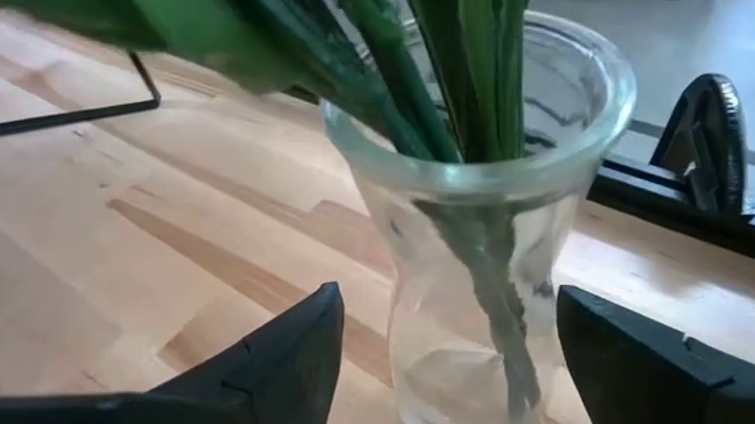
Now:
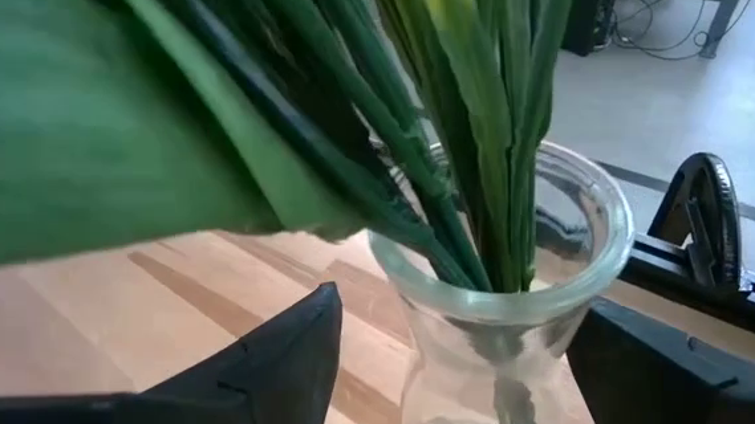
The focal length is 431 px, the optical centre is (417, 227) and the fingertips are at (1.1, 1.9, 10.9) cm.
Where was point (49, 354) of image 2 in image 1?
[33, 304]
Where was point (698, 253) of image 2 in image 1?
[701, 178]
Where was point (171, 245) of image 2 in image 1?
[149, 190]
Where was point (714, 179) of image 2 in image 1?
[720, 99]
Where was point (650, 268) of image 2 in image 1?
[649, 196]
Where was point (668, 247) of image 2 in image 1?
[669, 174]
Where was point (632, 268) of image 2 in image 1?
[629, 196]
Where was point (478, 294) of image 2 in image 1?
[450, 170]
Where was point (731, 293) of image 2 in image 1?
[734, 217]
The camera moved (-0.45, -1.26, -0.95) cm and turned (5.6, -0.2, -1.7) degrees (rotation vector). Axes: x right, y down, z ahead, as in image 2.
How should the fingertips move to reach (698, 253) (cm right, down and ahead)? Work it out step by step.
In image 1: (701, 178)
Lens distortion: small
With the camera's turn undone = (701, 178) rotated by (-5.6, 0.2, 1.7) degrees = (702, 229)
Disparity in y = 229 - 253 = -24 px
Pixels from centre = 229 - 227 = 2 px
Depth = (focal length * move down - pixels from centre * move ahead) / disparity = (431 * (-1.26) - 2 * (-0.95)) / (-24) = (-543.06 - (-1.9)) / (-24) = -541.16 / (-24) = 22.5 cm
Right of the camera: about 14.9 cm
Down from the camera: about 1.4 cm
From the fingertips = (right, down, depth) - fingertips = (14.9, 1.4, 22.5) - (1.1, 1.9, 10.9) = (13.8, -0.5, 11.6) cm
Would the fingertips close on that exact spot? no
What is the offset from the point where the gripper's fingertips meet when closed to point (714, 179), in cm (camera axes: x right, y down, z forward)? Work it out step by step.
In image 1: (720, 99)
Lens distortion: small
With the camera's turn undone = (720, 99) rotated by (-5.6, 0.2, 1.7) degrees = (718, 152)
Disparity in y = 152 - 179 = -27 px
Pixels from centre = 152 - 227 = -75 px
Depth = (focal length * move down - pixels from centre * move ahead) / disparity = (431 * (-1.26) - (-75) * (-0.95)) / (-27) = (-543.06 - 71.25) / (-27) = -614.31 / (-27) = 22.8 cm
Right of the camera: about 16.0 cm
Down from the camera: about -2.6 cm
From the fingertips = (right, down, depth) - fingertips = (16.0, -2.6, 22.8) - (1.1, 1.9, 10.9) = (14.9, -4.5, 11.9) cm
Would the fingertips close on that exact spot? no
